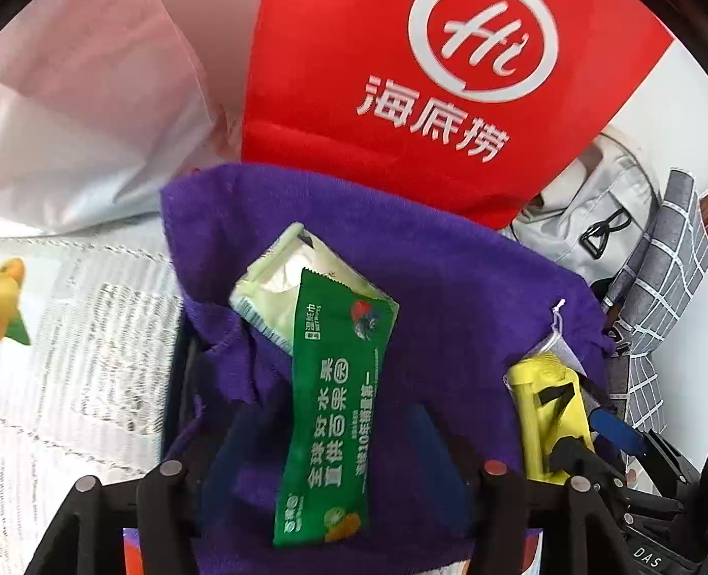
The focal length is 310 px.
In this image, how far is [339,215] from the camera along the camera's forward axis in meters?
0.19

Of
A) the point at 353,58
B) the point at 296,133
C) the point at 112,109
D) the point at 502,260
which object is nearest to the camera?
the point at 112,109

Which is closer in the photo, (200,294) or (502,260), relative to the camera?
(200,294)

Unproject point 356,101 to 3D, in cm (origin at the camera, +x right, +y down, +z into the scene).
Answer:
(0.3, -10.9, 15.9)

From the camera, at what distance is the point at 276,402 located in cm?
14.1

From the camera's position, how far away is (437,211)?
0.21m

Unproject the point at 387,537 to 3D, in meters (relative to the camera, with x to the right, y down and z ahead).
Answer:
(0.020, 0.126, 0.122)

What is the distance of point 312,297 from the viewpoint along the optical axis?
0.13 meters

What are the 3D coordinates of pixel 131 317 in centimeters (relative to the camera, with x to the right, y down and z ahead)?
(-12.2, 1.3, 14.0)

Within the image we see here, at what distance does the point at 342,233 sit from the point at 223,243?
0.07 metres

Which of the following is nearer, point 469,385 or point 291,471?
point 291,471

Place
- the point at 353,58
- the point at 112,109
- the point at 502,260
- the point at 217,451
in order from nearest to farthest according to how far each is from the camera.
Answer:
the point at 217,451 → the point at 112,109 → the point at 353,58 → the point at 502,260

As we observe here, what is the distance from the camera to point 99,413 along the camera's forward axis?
110 millimetres

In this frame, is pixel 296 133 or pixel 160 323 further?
pixel 296 133

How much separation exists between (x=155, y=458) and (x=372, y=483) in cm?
11.2

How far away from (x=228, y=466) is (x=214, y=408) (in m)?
0.05

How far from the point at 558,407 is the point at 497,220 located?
0.16 m

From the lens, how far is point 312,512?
10.9 cm

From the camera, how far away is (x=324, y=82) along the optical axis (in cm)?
14.8

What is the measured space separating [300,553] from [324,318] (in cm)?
10.7

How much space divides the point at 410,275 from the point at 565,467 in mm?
161

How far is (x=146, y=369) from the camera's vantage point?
5.16 inches

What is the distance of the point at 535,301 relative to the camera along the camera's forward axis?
0.803 feet
